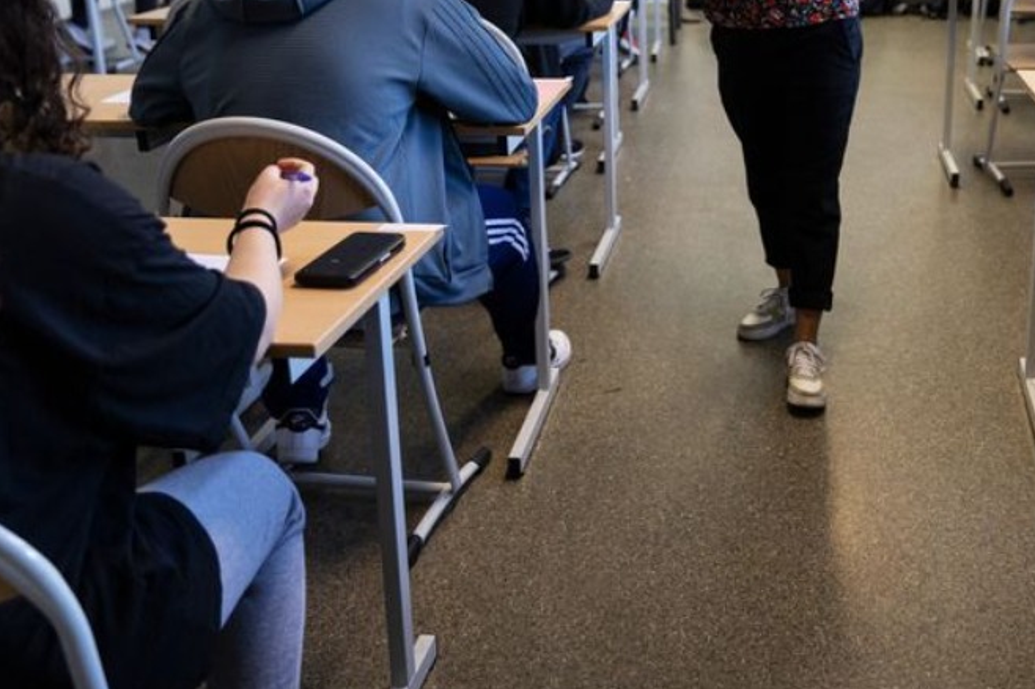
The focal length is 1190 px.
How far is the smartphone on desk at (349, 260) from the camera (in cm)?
148.7
